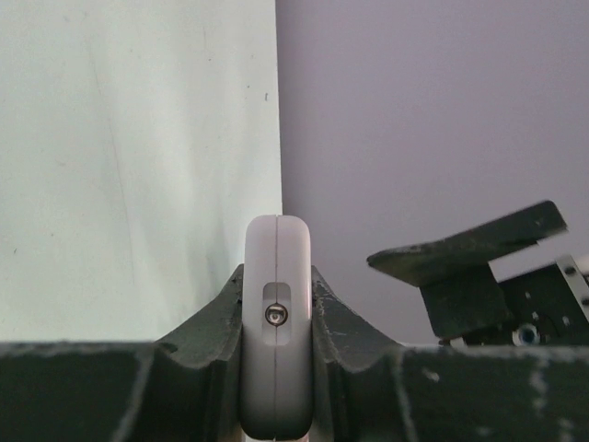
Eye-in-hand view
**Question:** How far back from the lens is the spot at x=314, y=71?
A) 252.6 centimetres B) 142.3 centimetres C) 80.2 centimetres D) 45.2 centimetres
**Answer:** C)

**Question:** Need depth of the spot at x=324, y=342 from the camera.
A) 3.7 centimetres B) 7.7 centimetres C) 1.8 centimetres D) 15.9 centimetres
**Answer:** B)

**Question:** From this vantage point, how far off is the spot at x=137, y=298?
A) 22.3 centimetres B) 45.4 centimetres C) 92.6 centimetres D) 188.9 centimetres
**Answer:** B)

